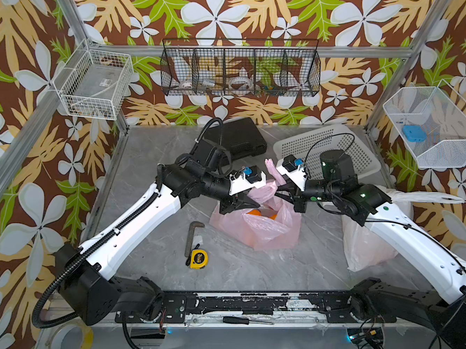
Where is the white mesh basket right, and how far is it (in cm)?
(440, 129), 83.3 cm
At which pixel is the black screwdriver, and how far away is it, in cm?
(230, 320), 72.8 cm
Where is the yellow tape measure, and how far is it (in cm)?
(198, 258), 82.6 cm
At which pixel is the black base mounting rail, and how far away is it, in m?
(275, 306), 0.768 m
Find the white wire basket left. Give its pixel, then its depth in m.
(94, 84), 0.864 m
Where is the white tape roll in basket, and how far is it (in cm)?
(237, 82), 100.1 cm
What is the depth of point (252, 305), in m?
0.767
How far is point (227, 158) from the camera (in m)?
1.048
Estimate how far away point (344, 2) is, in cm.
83.6
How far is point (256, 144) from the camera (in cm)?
108.2
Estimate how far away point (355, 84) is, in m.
1.080
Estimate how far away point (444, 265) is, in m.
0.431
